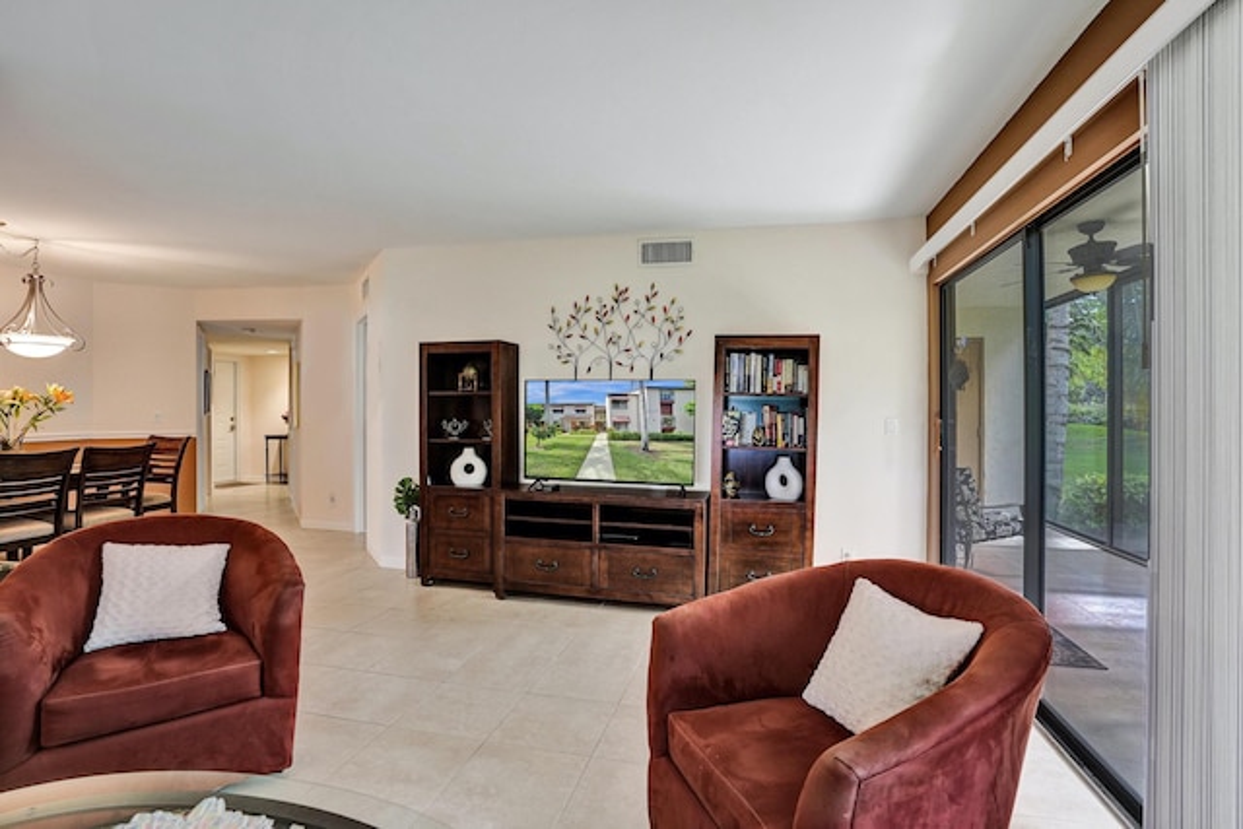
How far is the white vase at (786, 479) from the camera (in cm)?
384.4
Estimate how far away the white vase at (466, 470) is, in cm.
432.8
